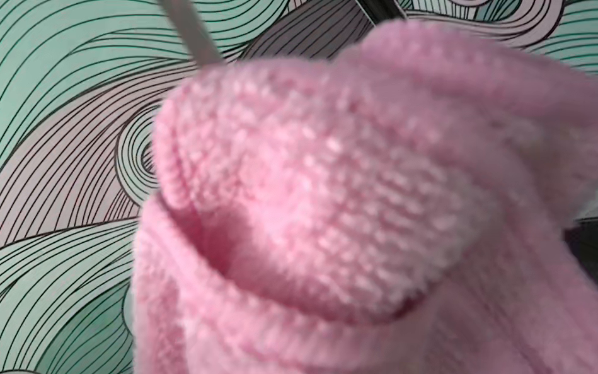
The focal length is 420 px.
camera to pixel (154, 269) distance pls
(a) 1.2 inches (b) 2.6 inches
b

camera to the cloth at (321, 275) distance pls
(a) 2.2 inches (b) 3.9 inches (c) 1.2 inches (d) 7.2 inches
a

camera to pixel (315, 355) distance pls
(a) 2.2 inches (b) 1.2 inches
a

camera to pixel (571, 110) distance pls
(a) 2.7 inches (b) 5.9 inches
a

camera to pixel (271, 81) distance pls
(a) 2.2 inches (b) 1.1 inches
a

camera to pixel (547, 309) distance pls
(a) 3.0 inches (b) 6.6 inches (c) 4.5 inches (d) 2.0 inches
a

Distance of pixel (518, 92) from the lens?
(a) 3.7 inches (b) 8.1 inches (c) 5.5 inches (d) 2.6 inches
d

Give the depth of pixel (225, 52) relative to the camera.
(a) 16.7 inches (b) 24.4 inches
b

